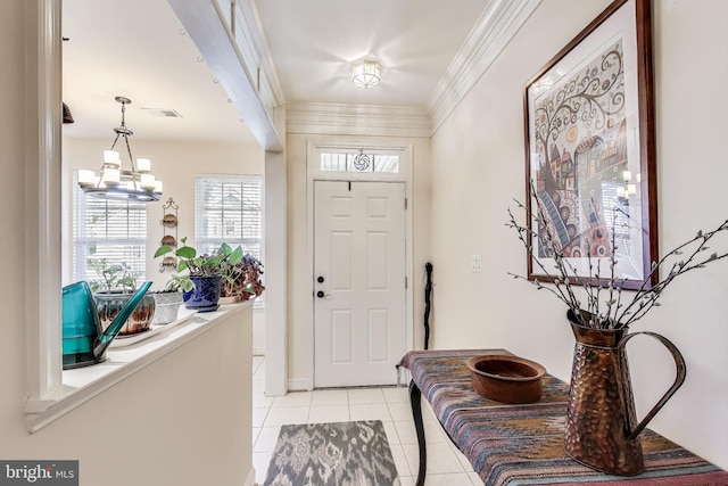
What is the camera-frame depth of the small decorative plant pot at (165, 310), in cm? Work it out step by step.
Edge pixels: (166, 291), (165, 324)
Physical size across the view ≈ 12.0 cm
Apparent size = sqrt((166 - 165)^2 + (324 - 291)^2) = 33 px
Focal length ≈ 320 px
Distance = focal length * physical size / apparent size = 320 * 12.0 / 33 = 116.4 cm
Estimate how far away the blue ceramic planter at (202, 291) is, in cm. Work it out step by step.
Edge pixels: (182, 293), (220, 293)
Physical size across the view ≈ 16.4 cm
Apparent size = 220 - 182 = 38 px
Distance = focal length * physical size / apparent size = 320 * 16.4 / 38 = 138.1 cm
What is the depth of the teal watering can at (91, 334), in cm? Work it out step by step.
Edge pixels: (61, 289), (149, 289)
Physical size across the view ≈ 19.5 cm
Apparent size = 149 - 61 = 88 px
Distance = focal length * physical size / apparent size = 320 * 19.5 / 88 = 70.9 cm
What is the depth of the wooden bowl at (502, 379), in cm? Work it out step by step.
Edge pixels: (467, 366), (546, 372)
Physical size across the view ≈ 28.8 cm
Apparent size = sqrt((546 - 467)^2 + (372 - 366)^2) = 79 px
Distance = focal length * physical size / apparent size = 320 * 28.8 / 79 = 116.7 cm
